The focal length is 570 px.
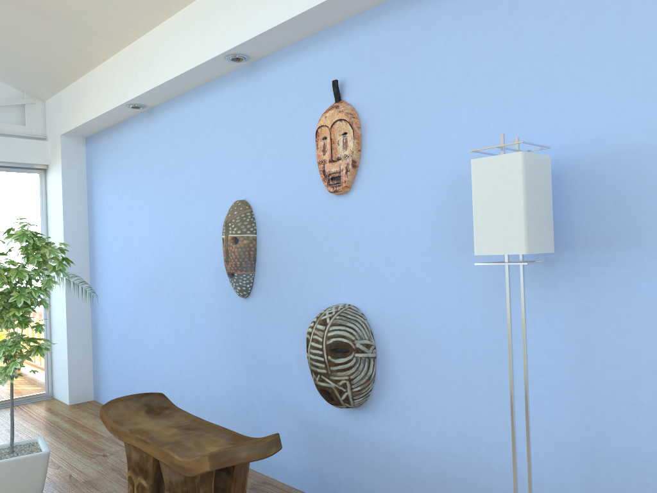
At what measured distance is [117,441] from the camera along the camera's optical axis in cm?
367

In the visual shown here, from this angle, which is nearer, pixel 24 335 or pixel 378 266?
pixel 378 266

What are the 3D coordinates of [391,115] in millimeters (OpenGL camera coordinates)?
(260, 537, -2339)

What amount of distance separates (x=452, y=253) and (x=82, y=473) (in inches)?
95.1

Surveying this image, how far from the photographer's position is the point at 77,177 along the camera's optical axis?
4.72 metres

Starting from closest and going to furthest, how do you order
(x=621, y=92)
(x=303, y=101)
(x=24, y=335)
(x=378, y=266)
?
(x=621, y=92), (x=378, y=266), (x=303, y=101), (x=24, y=335)

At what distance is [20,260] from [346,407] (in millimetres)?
3584

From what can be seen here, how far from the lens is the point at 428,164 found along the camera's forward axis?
2208 millimetres

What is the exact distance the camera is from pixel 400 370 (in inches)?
91.8

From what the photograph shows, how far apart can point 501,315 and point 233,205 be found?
164 centimetres

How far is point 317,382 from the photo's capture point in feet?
8.11

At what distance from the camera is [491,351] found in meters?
2.03

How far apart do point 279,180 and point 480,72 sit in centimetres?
120

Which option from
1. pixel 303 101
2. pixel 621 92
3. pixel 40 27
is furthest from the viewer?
pixel 40 27

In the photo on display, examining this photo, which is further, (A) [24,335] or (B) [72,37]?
(B) [72,37]

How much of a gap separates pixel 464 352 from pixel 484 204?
2.07ft

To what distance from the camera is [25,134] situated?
4782mm

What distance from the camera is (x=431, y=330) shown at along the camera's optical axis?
221 cm

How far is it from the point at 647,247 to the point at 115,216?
374 cm

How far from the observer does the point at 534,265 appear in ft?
6.23

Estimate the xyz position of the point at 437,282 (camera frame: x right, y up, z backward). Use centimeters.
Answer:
(42, -14, -219)

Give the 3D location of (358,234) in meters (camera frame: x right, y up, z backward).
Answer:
(0.13, 0.05, -2.49)

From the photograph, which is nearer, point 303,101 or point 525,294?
point 525,294
